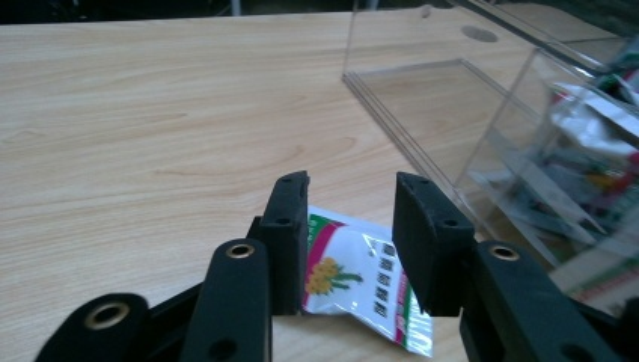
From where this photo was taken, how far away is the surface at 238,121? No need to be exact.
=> 25 centimeters.
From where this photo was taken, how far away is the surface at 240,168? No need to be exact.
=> 22 centimeters.
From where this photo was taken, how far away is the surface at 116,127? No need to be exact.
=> 23 centimeters.
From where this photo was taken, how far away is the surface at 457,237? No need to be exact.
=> 7 centimeters.
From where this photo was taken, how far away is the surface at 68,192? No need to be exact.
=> 19 centimeters.
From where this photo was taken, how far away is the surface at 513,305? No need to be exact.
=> 5 centimeters.
